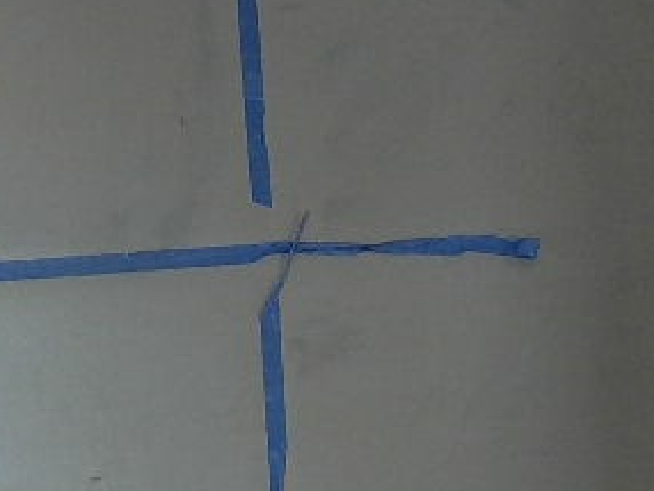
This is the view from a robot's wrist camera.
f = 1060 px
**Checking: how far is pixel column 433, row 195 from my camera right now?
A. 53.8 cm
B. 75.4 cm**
A

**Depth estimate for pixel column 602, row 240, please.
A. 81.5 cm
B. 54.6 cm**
B

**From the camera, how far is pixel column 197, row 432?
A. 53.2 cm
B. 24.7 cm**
A

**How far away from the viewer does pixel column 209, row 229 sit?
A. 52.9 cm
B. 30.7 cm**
A

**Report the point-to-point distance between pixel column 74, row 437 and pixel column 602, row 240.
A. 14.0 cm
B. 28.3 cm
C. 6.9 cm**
B

